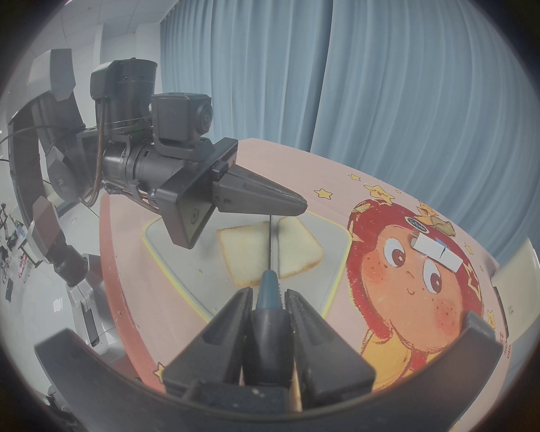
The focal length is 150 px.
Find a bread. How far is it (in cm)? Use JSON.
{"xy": [301, 251], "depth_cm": 16.9}
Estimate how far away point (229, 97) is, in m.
1.118
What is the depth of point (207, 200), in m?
0.105
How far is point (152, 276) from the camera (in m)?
0.132
